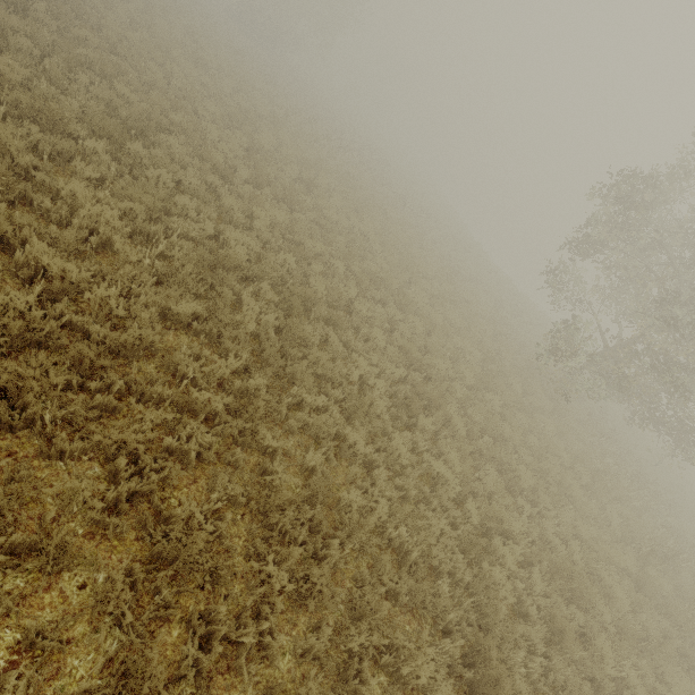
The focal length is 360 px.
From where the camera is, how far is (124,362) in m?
4.86

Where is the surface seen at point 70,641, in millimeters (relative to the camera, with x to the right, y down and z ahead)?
(-2264, 2402, 2907)

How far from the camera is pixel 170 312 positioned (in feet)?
18.5

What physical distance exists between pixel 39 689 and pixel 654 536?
48.3 feet

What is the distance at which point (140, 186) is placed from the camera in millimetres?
7340

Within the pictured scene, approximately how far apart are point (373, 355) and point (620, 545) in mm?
8636

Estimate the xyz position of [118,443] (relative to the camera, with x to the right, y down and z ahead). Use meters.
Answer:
(-2.36, 0.99, 3.68)

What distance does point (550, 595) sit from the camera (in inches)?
267

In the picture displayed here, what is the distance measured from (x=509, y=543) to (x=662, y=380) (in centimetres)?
1024

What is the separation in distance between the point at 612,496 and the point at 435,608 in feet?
34.2

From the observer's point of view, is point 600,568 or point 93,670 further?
point 600,568

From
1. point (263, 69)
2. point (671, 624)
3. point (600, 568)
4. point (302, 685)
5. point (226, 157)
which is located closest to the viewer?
point (302, 685)

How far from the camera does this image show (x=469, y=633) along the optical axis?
4961 mm

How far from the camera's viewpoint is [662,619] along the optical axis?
28.2 feet

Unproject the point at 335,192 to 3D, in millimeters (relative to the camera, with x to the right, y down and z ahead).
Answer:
(-576, -7036, 16528)

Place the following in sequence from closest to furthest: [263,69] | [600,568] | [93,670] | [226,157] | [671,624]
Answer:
1. [93,670]
2. [600,568]
3. [671,624]
4. [226,157]
5. [263,69]

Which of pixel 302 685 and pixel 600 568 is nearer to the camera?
pixel 302 685

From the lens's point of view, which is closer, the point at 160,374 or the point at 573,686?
the point at 160,374

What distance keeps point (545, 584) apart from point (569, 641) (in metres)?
1.04

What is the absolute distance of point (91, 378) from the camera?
14.6 feet
